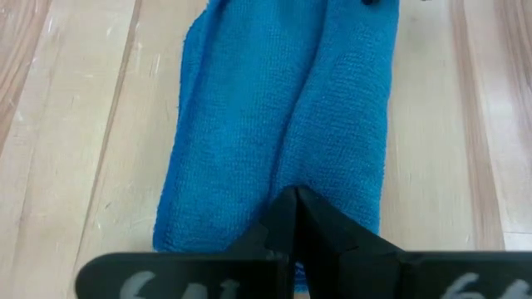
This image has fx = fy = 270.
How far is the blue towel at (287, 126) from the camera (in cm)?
10.8
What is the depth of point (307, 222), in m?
0.082
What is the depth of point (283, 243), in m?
0.062
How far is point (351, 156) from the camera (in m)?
0.102
